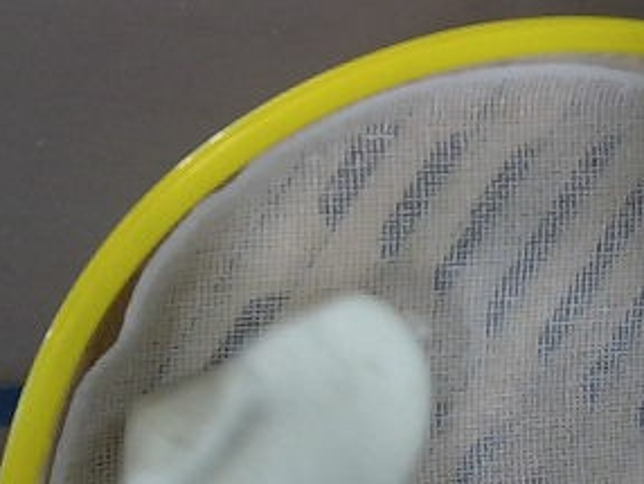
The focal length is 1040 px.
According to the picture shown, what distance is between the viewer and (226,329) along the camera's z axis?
0.222 m

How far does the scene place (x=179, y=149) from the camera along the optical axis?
0.252m

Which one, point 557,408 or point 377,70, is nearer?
point 377,70

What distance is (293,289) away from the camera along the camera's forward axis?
0.222 meters

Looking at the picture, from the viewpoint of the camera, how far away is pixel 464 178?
0.734 ft

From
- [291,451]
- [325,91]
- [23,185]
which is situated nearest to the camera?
[325,91]

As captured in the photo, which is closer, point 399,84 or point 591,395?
point 399,84

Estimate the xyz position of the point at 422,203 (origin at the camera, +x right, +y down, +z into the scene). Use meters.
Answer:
(0.021, -0.008, 0.223)

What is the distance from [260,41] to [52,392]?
10.2 centimetres

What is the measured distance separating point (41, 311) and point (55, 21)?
66 mm

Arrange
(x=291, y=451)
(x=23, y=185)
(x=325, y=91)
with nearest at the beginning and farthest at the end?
1. (x=325, y=91)
2. (x=291, y=451)
3. (x=23, y=185)

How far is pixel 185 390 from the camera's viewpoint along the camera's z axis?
0.217m

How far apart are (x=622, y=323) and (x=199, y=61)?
0.115 m

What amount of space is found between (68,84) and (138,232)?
2.94 inches

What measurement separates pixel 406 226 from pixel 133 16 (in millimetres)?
82

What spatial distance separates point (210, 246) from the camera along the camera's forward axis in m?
0.215

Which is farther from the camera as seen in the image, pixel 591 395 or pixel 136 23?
pixel 136 23

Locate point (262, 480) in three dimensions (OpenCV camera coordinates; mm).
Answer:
(-12, 49, 214)

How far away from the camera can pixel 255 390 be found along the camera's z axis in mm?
215

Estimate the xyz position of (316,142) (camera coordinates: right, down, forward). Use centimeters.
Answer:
(-0.1, -2.0, 21.6)

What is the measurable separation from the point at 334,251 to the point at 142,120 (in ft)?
0.199

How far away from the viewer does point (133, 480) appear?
213 millimetres

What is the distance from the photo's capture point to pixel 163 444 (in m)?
0.214
